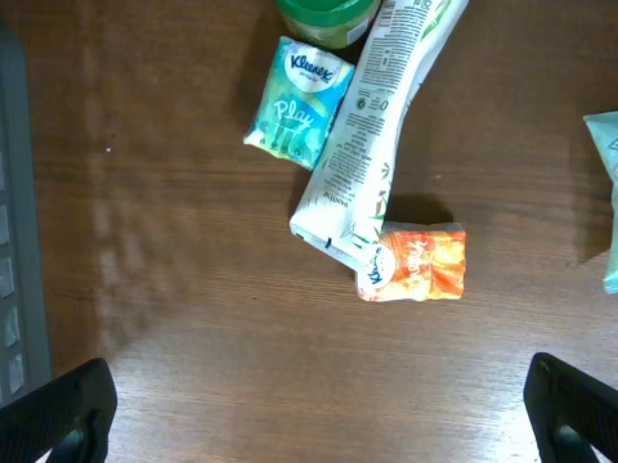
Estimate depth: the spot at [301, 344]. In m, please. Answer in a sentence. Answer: I'd estimate 0.336 m.
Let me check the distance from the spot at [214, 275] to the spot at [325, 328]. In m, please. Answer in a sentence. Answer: It comes to 0.097 m.
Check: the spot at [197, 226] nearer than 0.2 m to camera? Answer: no
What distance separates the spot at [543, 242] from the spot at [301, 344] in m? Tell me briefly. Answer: 0.200 m
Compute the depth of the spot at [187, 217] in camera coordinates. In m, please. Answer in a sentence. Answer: The depth is 0.326 m.
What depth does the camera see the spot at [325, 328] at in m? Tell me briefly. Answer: 0.331 m.
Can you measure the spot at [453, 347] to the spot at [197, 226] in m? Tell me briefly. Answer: Roughly 0.221 m.
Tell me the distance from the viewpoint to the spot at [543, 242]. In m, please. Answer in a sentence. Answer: That's 0.301 m.
